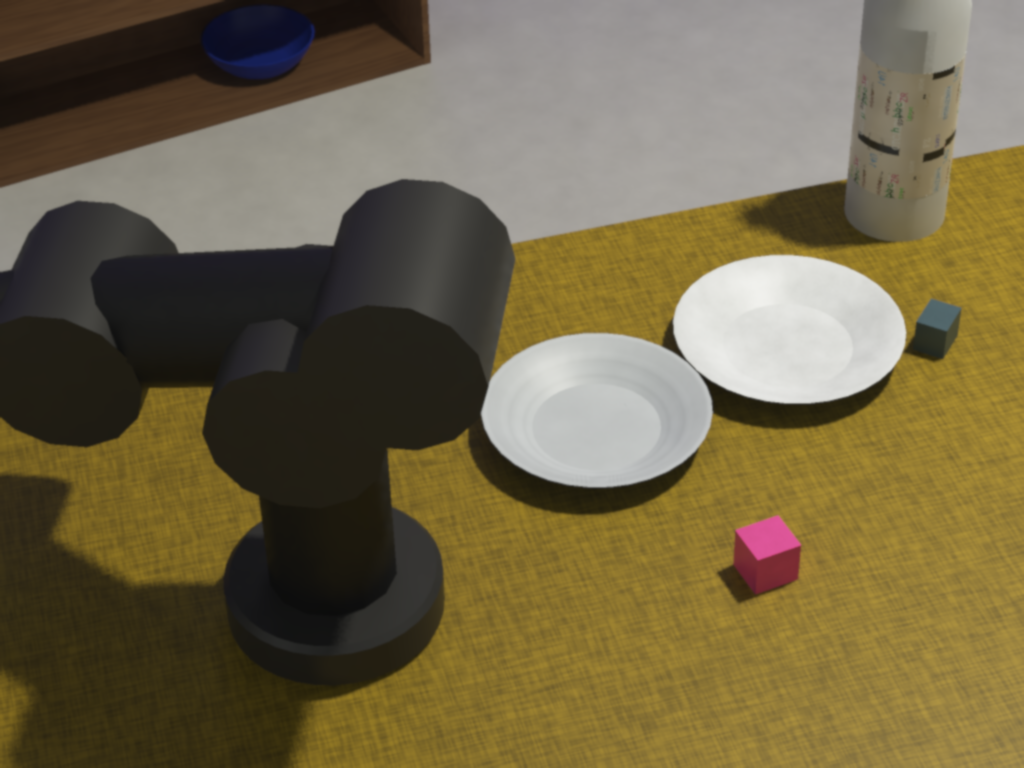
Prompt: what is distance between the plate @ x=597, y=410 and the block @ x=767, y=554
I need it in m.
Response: 0.20

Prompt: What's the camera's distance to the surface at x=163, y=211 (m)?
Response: 2.79

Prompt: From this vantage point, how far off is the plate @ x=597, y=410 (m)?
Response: 1.59

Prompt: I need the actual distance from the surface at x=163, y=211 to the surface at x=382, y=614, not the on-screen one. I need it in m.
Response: 1.47

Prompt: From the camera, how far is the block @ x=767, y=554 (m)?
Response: 1.45

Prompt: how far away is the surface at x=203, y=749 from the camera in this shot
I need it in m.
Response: 1.38

